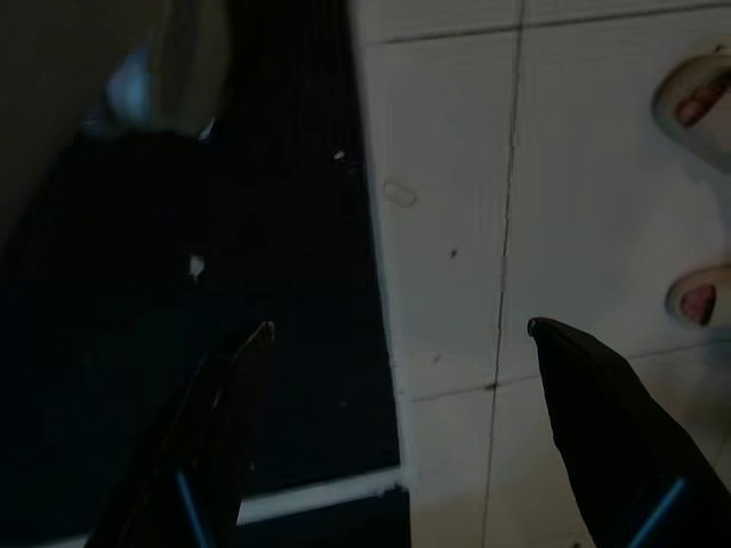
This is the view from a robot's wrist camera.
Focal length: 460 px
Operator: Give the depth of the spot at 539,127 relative to the camera. [centimetres]
Robot: 51.7
Operator: How long would a straight line from the spot at 320,210 to the spot at 168,263 be, in centimetres?
Robot: 16.1
Operator: which one closer to camera, the spot at 411,420 or the spot at 168,263?
Robot: spot at 168,263
